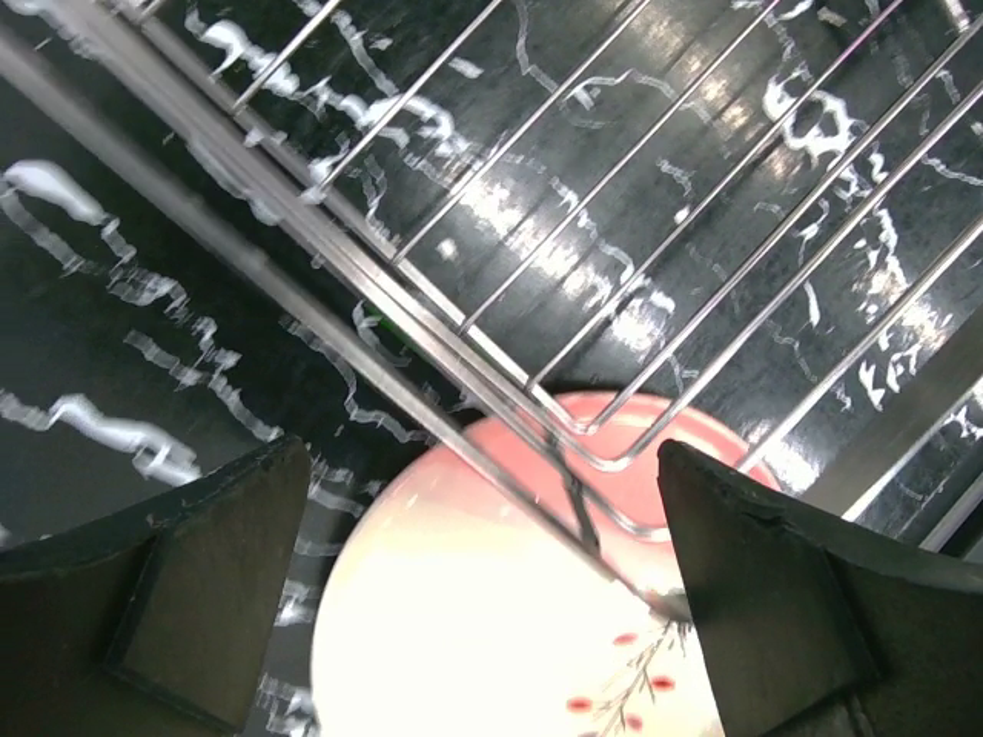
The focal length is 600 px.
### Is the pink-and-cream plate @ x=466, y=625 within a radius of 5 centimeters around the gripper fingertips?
no

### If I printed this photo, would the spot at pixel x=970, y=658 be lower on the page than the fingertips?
yes

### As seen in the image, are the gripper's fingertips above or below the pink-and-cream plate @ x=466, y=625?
above

